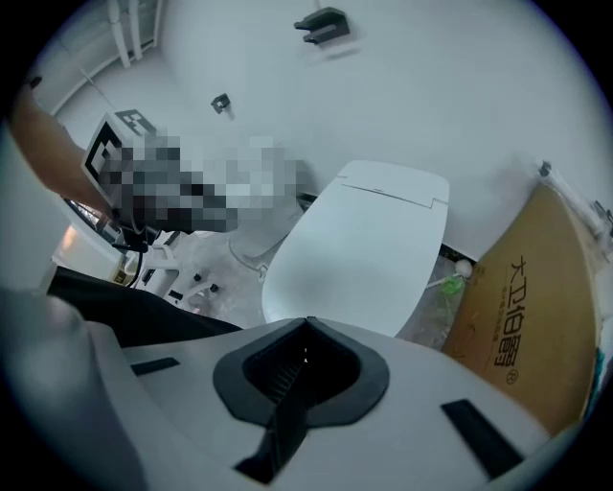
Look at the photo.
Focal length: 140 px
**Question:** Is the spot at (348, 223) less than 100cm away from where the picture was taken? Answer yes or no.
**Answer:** yes

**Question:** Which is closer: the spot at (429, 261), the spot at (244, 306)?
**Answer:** The spot at (429, 261) is closest.

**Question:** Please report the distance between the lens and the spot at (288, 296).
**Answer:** Roughly 33.2cm.

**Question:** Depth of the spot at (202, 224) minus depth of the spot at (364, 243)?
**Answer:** Around -20.8cm, I think.

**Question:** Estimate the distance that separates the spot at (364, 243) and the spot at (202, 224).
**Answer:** Somewhere around 33.5cm.

